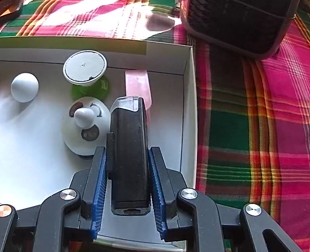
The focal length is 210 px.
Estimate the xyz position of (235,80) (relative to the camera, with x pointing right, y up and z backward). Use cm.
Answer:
(8.1, 4.2, -19.8)

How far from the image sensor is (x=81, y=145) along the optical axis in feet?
0.46

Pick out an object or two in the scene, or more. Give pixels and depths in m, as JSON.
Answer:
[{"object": "panda-faced white dome", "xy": [85, 127], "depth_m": 0.139}]

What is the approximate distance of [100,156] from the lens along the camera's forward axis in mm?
109

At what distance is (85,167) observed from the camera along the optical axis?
14.6 centimetres

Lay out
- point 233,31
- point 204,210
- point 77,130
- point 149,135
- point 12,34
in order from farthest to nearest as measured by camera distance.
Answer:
point 12,34, point 233,31, point 149,135, point 77,130, point 204,210

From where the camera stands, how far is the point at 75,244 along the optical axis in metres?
0.12

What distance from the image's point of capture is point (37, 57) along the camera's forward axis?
0.18 m

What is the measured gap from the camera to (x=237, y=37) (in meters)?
0.19

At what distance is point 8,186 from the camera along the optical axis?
0.13 m

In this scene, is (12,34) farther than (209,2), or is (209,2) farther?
(12,34)

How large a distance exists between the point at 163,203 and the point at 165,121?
95 mm

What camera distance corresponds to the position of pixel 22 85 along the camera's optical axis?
0.15m

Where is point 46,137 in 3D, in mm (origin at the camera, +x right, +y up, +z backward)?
(-85, -10, -153)

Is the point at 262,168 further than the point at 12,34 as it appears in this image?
No

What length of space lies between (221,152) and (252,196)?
1.69 inches

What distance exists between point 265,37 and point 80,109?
0.585ft

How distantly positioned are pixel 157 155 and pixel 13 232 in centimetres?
7.8
